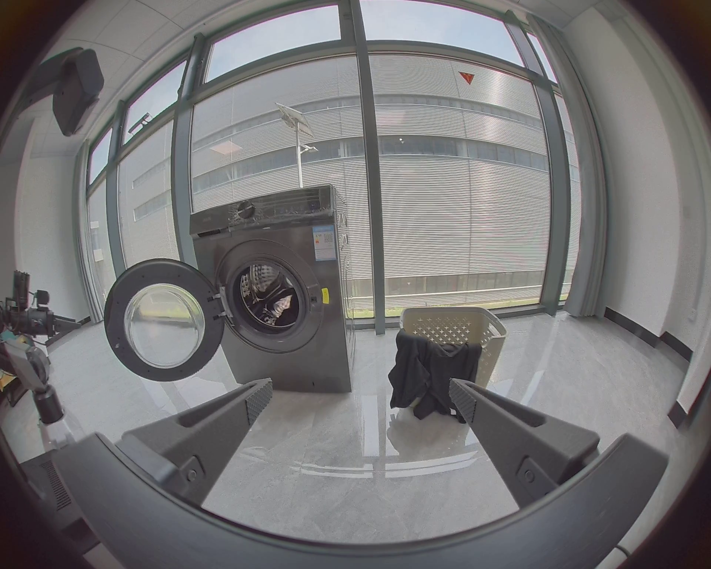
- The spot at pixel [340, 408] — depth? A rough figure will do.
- 72 cm
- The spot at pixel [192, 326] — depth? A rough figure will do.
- 57 cm
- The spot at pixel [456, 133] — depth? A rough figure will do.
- 97 cm
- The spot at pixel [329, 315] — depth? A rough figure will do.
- 67 cm
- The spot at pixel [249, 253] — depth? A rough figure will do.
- 62 cm
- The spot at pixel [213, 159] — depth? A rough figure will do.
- 111 cm
